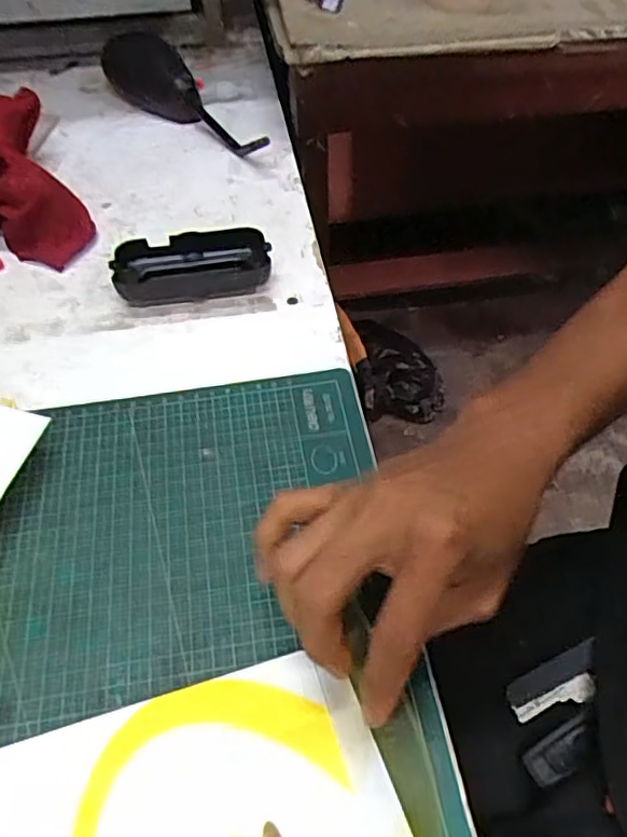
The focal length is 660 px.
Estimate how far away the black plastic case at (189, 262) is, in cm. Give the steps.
Edge pixels: (110, 276), (270, 258)
Actual span ≈ 12.0 cm
Span in the image = √((270 − 110)² + (276 − 258)²) = 161 px
Depth = focal length × actual span ÷ span in the image = 660 × 12.0 ÷ 161 = 49.2 cm
